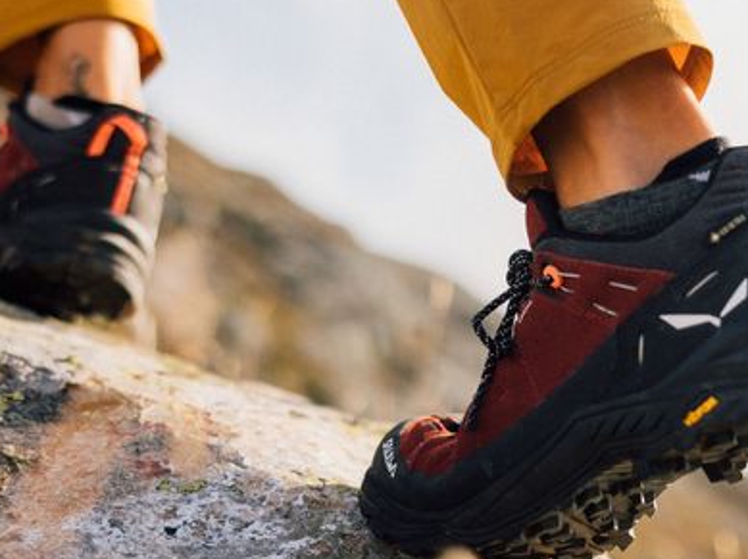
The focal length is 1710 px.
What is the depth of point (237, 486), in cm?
101.2
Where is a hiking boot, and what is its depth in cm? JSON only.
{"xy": [629, 365], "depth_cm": 82.7}
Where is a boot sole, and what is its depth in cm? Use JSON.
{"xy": [45, 264], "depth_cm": 121.0}
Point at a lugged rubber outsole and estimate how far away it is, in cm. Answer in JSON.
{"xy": [700, 452], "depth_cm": 81.0}
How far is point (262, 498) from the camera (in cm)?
100.0
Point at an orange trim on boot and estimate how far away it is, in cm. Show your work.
Position in the image: (131, 154)
Edges: (120, 114), (124, 212)
Size in the image = √((124 − 120)² + (212 − 114)²) = 98 px
Actual size ≈ 6.8 cm
Distance from the camera = focal length × actual size / size in the image = 1710 × 6.8 / 98 = 118.7 cm
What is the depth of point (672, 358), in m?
0.815
